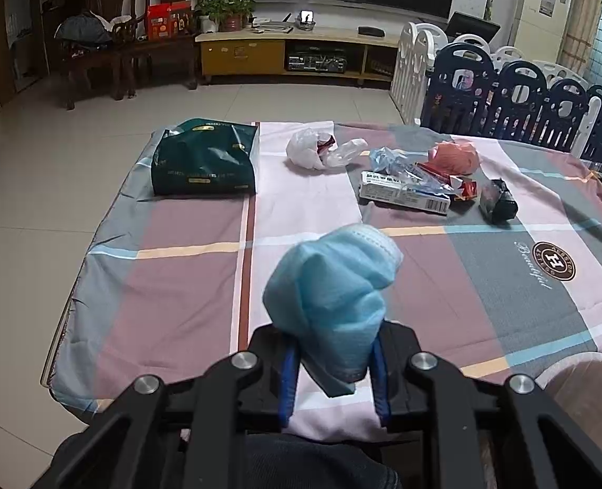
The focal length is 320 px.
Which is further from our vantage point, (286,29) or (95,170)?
(286,29)

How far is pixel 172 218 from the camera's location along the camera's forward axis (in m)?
0.416

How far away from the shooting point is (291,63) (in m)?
2.082

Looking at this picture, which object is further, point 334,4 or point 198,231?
point 334,4

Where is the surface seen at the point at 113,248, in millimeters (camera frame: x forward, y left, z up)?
(368, 243, -9)

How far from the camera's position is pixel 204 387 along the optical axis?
70mm

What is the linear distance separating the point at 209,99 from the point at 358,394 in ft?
7.138

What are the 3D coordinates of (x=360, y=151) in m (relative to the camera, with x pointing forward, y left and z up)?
(0.500, -0.094, 0.150)

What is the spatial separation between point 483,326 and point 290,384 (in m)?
0.310

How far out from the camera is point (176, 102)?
1980 millimetres

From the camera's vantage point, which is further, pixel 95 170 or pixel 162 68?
pixel 162 68

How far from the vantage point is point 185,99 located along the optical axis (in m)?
2.002

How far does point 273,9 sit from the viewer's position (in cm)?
209.9

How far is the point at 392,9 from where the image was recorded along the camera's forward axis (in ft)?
6.683

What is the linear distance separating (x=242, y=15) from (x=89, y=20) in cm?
134.8

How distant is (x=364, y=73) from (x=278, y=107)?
78.2cm

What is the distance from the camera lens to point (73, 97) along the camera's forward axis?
211.6 cm

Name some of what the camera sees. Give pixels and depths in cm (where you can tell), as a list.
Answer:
- pink bag (453, 156): 46.2 cm
- long box (403, 195): 43.7 cm
- crumpled blue face mask (332, 290): 8.7 cm
- dark green bag (206, 158): 42.5 cm
- white plastic bag (311, 148): 47.8 cm
- basket (598, 397)
